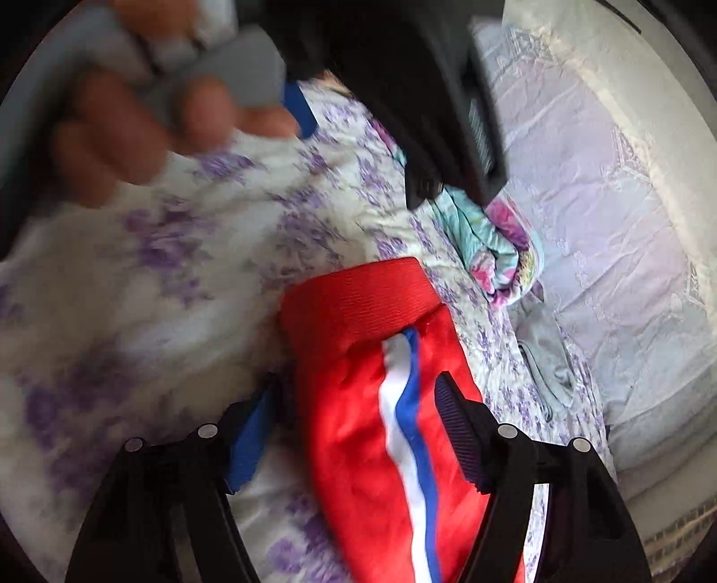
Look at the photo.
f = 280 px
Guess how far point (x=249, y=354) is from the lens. about 110 mm
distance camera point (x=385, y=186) about 319 mm
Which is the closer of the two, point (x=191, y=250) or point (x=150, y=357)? point (x=150, y=357)
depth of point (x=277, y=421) about 103 mm
